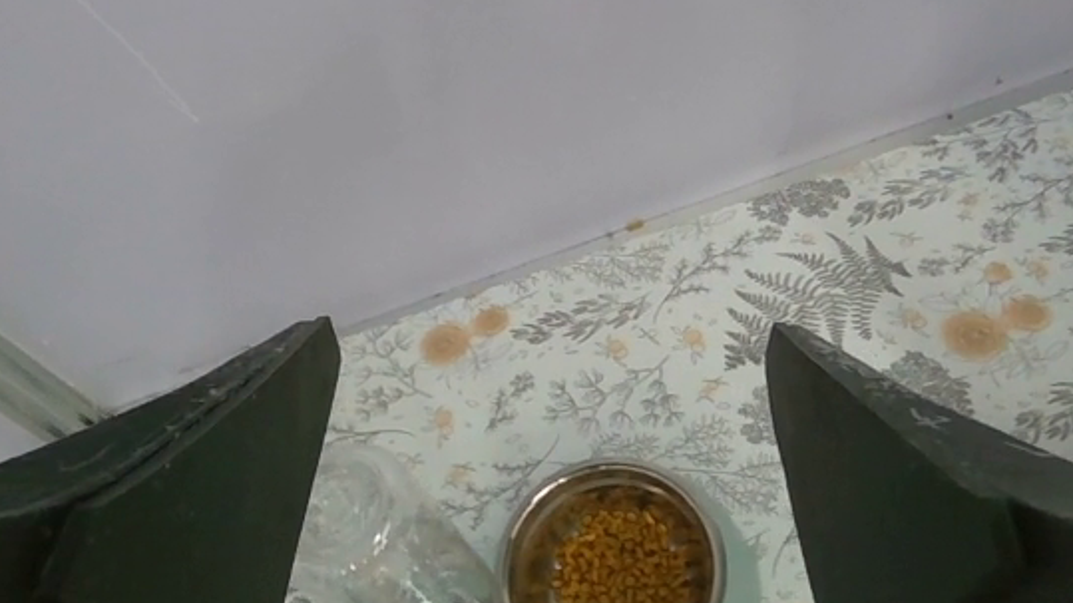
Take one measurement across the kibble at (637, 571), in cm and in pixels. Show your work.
True size ≈ 8.3 cm
Opposite edges: (554, 571), (689, 571)
Apparent size = 689 - 554 = 135 px
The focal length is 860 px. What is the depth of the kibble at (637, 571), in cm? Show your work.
Distance from the camera = focal length · true size / apparent size = 860 · 8.3 / 135 = 52.9 cm
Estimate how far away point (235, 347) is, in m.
0.710
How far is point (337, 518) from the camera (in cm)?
36.6
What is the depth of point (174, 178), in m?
0.574
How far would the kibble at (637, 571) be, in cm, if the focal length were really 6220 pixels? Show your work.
Distance from the camera = focal length · true size / apparent size = 6220 · 8.3 / 135 = 382.4 cm
